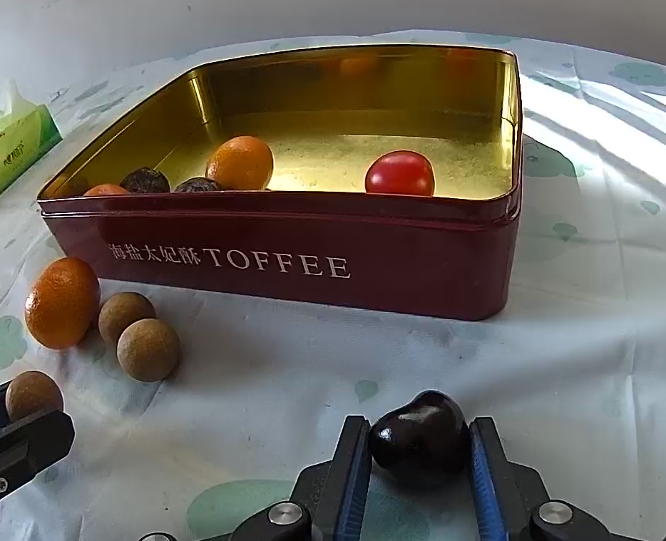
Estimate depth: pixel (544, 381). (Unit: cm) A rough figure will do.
About 13 cm
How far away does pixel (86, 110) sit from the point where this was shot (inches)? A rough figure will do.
About 20 in
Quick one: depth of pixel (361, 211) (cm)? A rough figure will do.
About 13 cm
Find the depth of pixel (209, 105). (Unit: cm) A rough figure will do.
About 33 cm
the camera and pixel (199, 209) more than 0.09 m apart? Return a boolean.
True
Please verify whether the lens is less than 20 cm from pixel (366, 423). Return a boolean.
True
